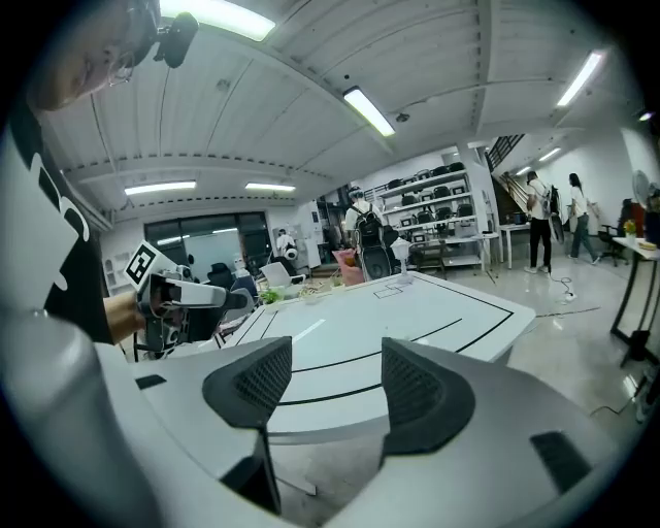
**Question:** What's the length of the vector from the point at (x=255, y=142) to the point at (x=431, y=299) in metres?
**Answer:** It comes to 3.12 m.

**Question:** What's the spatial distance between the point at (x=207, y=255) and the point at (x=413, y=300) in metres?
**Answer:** Somewhere around 4.86 m.

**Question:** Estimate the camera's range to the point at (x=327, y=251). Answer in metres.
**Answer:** That's 6.11 m.

